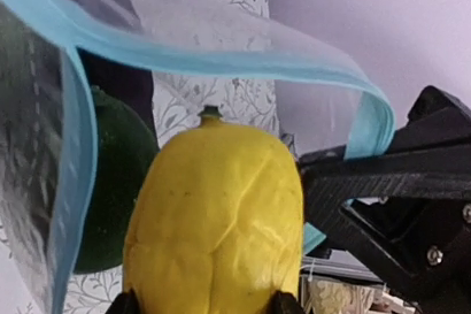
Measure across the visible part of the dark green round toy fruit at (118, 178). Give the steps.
True size ≈ 6.1 cm
Opposite edges: (110, 267), (126, 105)
Size in pixels = √((126 − 110)² + (267 − 105)²) = 163 px
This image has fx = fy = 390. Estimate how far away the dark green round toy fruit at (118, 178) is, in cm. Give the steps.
Depth = focal length × true size ÷ size in pixels = 390 × 6.1 ÷ 163 = 14.6 cm
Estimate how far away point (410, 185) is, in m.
0.106
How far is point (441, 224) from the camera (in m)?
0.117
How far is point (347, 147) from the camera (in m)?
0.111
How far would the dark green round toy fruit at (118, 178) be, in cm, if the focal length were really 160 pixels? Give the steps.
Depth = focal length × true size ÷ size in pixels = 160 × 6.1 ÷ 163 = 6.0 cm
